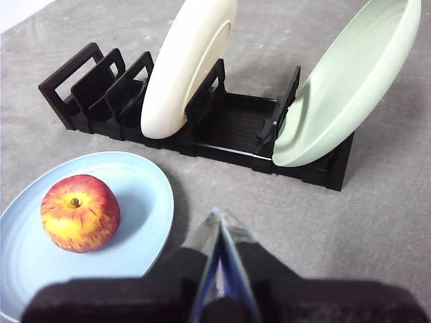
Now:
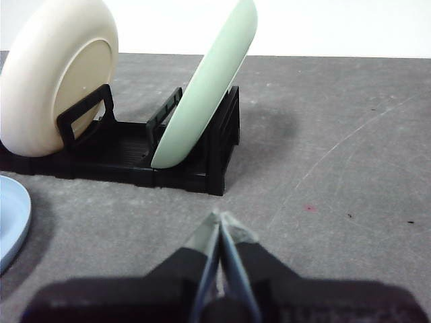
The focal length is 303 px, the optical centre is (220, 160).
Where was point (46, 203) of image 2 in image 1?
[177, 181]
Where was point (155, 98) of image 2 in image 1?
[257, 54]
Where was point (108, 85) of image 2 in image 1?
[222, 59]
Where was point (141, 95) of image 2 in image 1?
[242, 49]
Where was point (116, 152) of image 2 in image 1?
[229, 127]
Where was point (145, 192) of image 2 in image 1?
[263, 179]
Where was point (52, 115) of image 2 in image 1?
[183, 107]
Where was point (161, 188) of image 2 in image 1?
[277, 175]
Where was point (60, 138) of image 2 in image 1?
[185, 122]
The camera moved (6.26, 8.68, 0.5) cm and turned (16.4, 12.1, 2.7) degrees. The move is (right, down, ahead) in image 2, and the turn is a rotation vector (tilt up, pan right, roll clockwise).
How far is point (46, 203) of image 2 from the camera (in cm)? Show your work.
Same point in image 1: (177, 181)
Lens distortion: small
With the camera's turn undone = (177, 181) rotated by (-16.4, -12.1, -2.7) degrees = (106, 281)
Parallax in y = 281 - 203 = 78 px
Pixels from centre = 281 - 160 = 121 px
Depth = (focal length * move down - pixels from centre * move ahead) / parallax = (303 * 8.68 - 121 * 0.5) / 78 = (2630.04 - 60.5) / 78 = 2569.54 / 78 = 32.9 cm
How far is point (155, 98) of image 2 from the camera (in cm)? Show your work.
Same point in image 1: (257, 54)
Lens distortion: small
With the camera's turn undone = (257, 54) rotated by (-16.4, -12.1, -2.7) degrees = (189, 145)
Parallax in y = 145 - 98 = 47 px
Pixels from centre = 145 - 160 = -15 px
Depth = (focal length * move down - pixels from centre * move ahead) / parallax = (303 * 8.68 - (-15) * 0.5) / 47 = (2630.04 - (-7.5)) / 47 = 2637.54 / 47 = 56.1 cm
